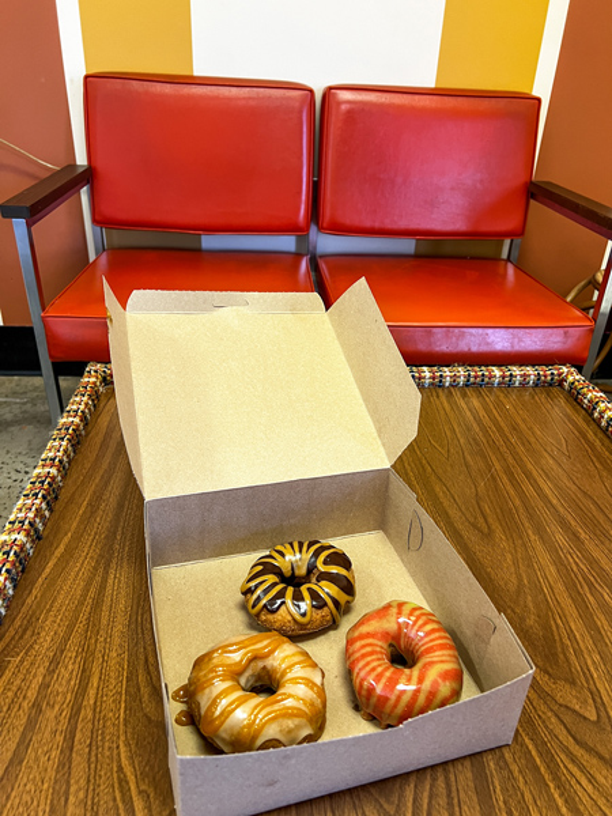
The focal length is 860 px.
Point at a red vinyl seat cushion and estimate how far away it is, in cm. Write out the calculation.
Pixel: (464, 310)
Edge pixels: (323, 275), (589, 340)
Apparent size = sqrt((589 - 323)^2 + (340 - 275)^2) = 274 px
True size ≈ 46.0 cm
Depth = focal length * true size / apparent size = 860 * 46.0 / 274 = 144.4 cm
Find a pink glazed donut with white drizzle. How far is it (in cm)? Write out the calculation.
Pixel: (419, 658)
Edge pixels: (381, 607), (420, 713)
Apparent size = sqrt((420 - 381)^2 + (713 - 607)^2) = 113 px
True size ≈ 8.5 cm
Depth = focal length * true size / apparent size = 860 * 8.5 / 113 = 64.7 cm
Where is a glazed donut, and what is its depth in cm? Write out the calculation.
Pixel: (250, 709)
Edge pixels: (187, 690), (325, 698)
Apparent size = sqrt((325 - 187)^2 + (698 - 690)^2) = 138 px
True size ≈ 10.0 cm
Depth = focal length * true size / apparent size = 860 * 10.0 / 138 = 62.3 cm
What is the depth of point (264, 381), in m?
0.834
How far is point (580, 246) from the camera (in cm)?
184.2
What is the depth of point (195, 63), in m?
1.663
